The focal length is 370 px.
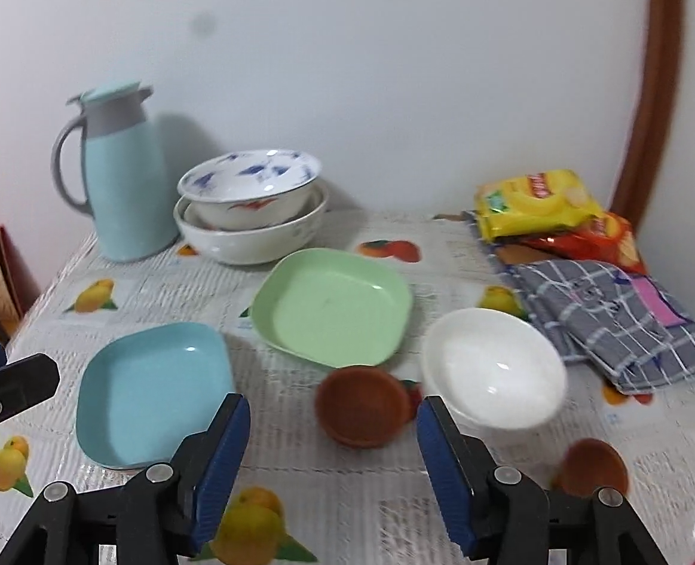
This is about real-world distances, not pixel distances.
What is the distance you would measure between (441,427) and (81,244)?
2.015 ft

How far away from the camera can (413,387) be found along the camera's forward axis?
1.021 ft

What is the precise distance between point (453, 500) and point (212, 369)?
0.264m

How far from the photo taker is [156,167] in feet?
1.401

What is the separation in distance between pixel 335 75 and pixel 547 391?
1.542 feet

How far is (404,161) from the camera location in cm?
55.1

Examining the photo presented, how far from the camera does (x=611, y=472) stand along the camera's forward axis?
215mm

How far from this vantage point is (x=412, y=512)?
0.221m

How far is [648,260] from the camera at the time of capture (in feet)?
1.775

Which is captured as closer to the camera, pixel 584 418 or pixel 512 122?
pixel 584 418

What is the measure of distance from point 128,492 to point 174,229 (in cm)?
48.9

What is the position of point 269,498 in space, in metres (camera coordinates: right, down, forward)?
(-0.055, 0.153, 0.225)

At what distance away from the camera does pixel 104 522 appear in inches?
2.14

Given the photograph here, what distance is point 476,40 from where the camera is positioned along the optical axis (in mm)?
438

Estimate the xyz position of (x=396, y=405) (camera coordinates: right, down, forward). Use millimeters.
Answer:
(38, 93, 270)

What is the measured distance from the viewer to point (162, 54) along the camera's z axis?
1.362 ft

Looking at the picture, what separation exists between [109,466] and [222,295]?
0.228 m

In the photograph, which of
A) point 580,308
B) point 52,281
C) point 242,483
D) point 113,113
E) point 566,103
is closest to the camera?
point 242,483

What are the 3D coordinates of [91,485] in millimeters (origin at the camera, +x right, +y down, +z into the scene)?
(-204, 158, 207)

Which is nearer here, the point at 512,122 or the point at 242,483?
the point at 242,483

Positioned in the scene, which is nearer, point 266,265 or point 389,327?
point 389,327

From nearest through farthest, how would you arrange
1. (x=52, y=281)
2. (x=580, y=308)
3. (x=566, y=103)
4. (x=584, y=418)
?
(x=584, y=418) < (x=580, y=308) < (x=52, y=281) < (x=566, y=103)

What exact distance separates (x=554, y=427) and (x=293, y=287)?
298mm
